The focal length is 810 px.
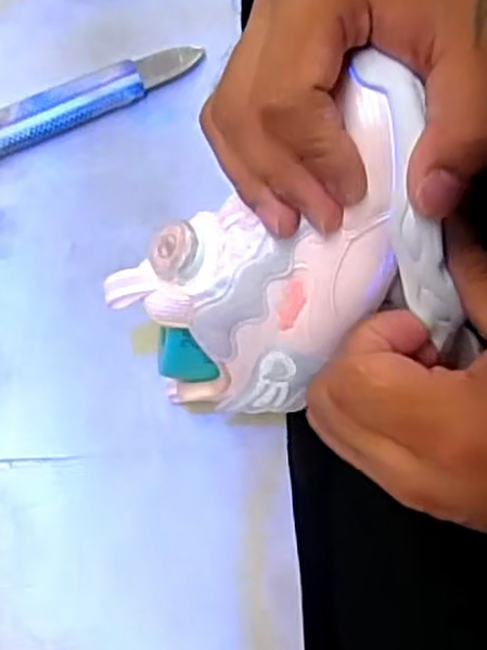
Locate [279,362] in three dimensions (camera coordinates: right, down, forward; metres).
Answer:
(0.015, 0.016, 0.349)

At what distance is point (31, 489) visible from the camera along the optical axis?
1.322 ft

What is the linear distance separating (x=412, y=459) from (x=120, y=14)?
327 mm

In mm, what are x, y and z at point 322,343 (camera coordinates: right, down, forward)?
(33, 7, 335)

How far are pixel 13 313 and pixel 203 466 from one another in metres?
0.13

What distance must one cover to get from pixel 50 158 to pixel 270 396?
0.19m

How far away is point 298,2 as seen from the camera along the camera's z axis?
25.7 centimetres

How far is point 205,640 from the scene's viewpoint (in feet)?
1.29

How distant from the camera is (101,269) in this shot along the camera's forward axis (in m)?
0.43

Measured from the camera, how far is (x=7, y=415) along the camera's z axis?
1.348 feet

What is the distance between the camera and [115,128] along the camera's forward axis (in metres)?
0.45

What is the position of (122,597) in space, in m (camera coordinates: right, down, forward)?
(-0.059, 0.131, 0.395)

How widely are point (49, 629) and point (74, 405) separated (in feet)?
0.35

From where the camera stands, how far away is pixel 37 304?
0.43 m

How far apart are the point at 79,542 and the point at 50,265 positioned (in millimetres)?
144

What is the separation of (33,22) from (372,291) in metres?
0.29

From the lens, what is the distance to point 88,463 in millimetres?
407

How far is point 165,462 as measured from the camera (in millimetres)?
412
